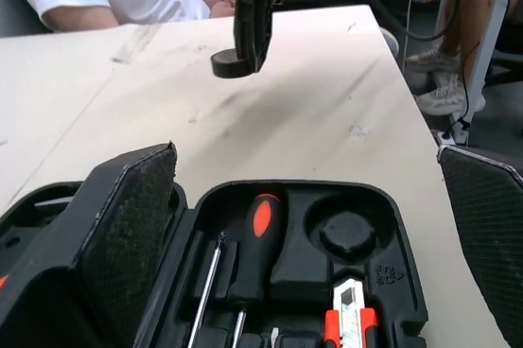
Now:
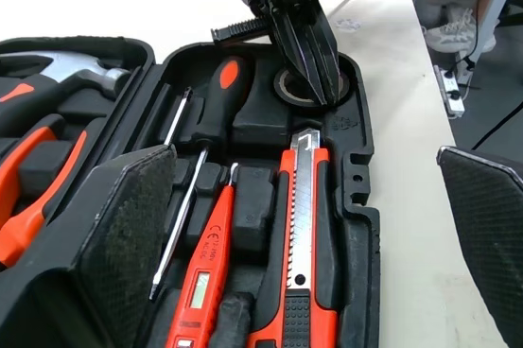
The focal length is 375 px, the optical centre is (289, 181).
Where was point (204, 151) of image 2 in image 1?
[242, 314]
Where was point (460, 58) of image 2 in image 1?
[454, 120]
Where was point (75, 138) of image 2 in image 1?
hidden
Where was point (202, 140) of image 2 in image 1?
[239, 303]
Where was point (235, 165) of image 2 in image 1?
[276, 332]
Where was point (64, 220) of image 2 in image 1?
on the gripper
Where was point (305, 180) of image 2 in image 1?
[354, 346]
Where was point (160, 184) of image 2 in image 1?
on the gripper
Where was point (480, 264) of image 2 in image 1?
on the gripper
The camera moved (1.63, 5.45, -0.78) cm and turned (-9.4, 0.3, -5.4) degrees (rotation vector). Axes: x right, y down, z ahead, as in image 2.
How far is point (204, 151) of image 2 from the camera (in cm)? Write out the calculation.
In image 1: (242, 314)
Lens distortion: small
Without the rotation = (242, 314) rotated by (9.4, -0.3, 5.4) degrees = (233, 243)
Disparity in y = 243 - 151 = 92 px
Pixels from centre = 243 - 181 = 62 px
Depth = (focal length * move down - pixels from centre * move ahead) / disparity = (375 * 5.45 - 62 * (-0.78)) / 92 = (2043.75 - (-48.36)) / 92 = 2092.11 / 92 = 22.7 cm
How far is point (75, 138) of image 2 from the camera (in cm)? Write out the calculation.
In image 1: hidden, so can't triangulate
Estimated depth ≈ 23.3 cm
